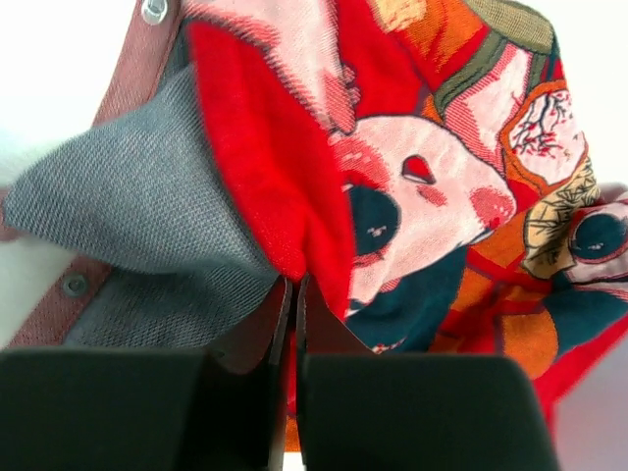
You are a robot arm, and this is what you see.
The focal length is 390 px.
[request] Between the spot at (320, 132) and the spot at (549, 29), what's closest to the camera?
[reply] spot at (320, 132)
[request] Between the spot at (412, 344) and the spot at (227, 110), what's closest to the camera?
[reply] spot at (227, 110)
[request] Between the spot at (536, 190) and the spot at (191, 306), what's closest to the camera?
[reply] spot at (191, 306)
[request] Estimate the distance that separates the spot at (191, 306) and the spot at (536, 190). I need it in millimeters. Just the number.
[reply] 246
[request] Depth to the spot at (189, 267), please. I need it in millimeters. Just the number.
[reply] 162
[request] Could you tell me how far apart the spot at (189, 267) and the spot at (412, 344) really are, in millimeters? Just the number.
[reply] 200
